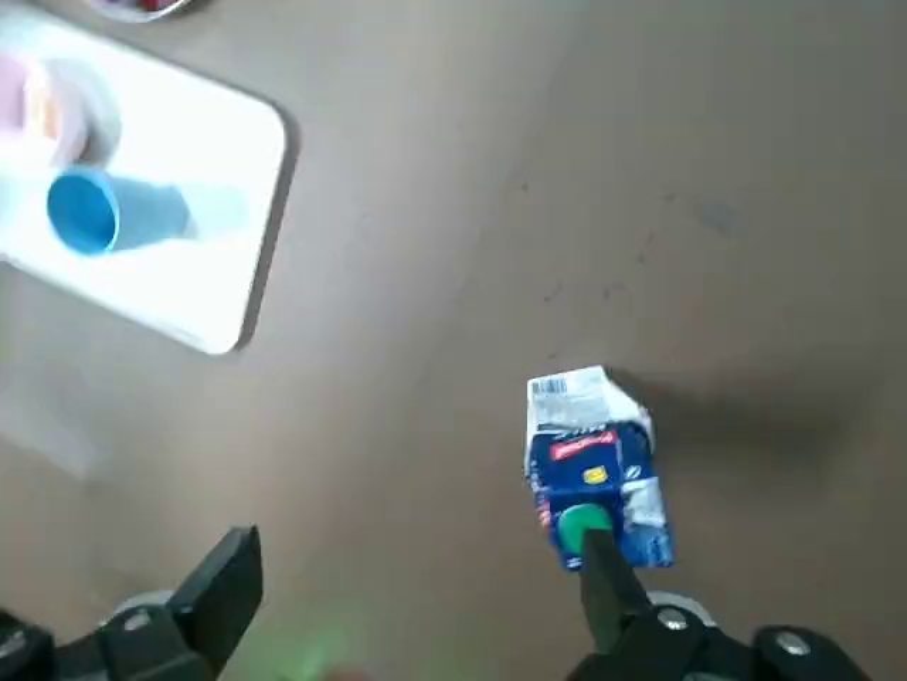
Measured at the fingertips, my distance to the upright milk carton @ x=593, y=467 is 22.9 centimeters.
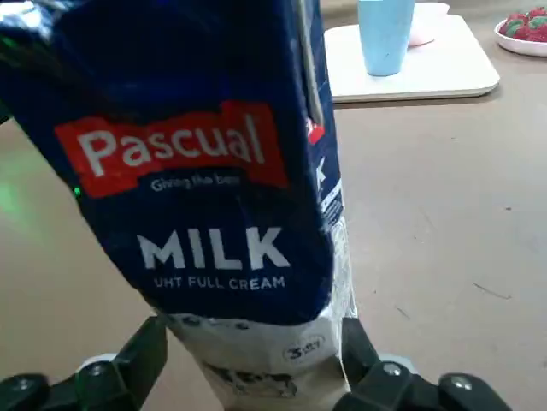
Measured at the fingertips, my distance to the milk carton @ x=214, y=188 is 9.6 centimeters.
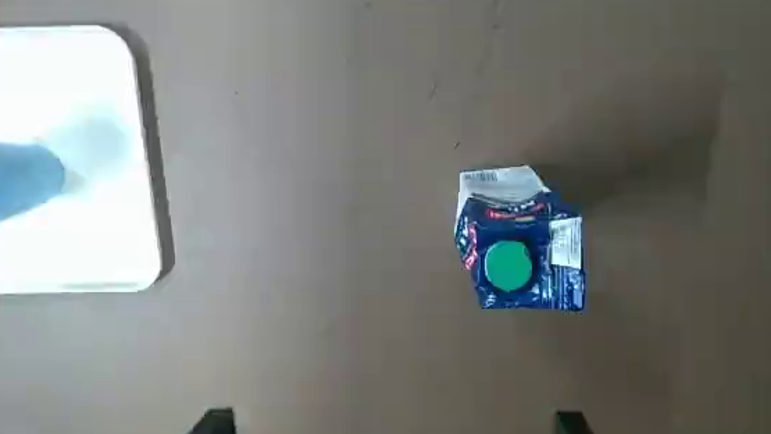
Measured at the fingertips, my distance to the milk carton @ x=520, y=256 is 22.3 centimeters.
